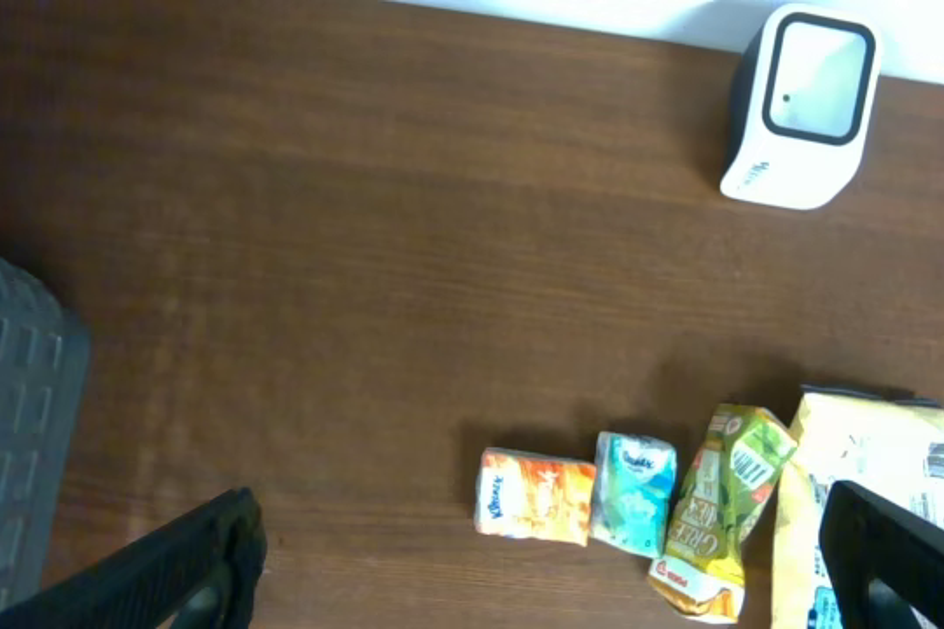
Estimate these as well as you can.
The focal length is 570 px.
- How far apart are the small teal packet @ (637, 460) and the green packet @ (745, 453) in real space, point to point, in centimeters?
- About 6.9 centimeters.
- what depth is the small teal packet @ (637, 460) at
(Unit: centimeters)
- About 37.5 centimeters.
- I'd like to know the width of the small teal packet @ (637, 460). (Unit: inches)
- About 1.9 inches.
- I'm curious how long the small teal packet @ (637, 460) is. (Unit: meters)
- About 0.072 meters.
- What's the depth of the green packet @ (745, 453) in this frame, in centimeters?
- About 35.8 centimeters.
